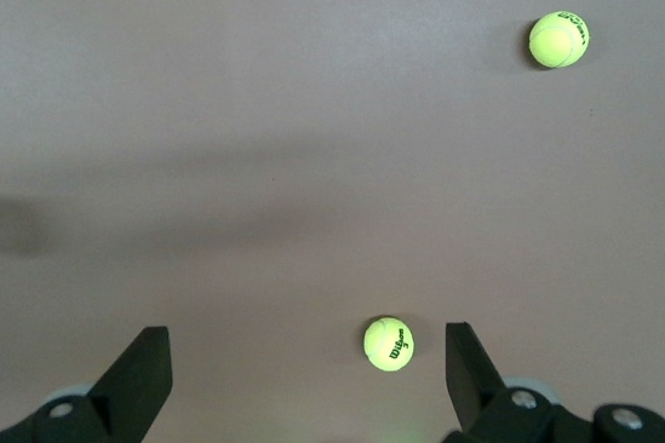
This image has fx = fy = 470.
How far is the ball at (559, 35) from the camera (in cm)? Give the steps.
Physical span ≈ 6.5 cm
Opposite edges: (559, 11), (559, 67)
Apparent span = 67 - 11 = 56 px
Depth = focal length × physical span / apparent span = 470 × 6.5 / 56 = 54.6 cm
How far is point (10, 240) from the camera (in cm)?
64.4
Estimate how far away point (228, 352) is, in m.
0.679
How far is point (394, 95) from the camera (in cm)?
61.3
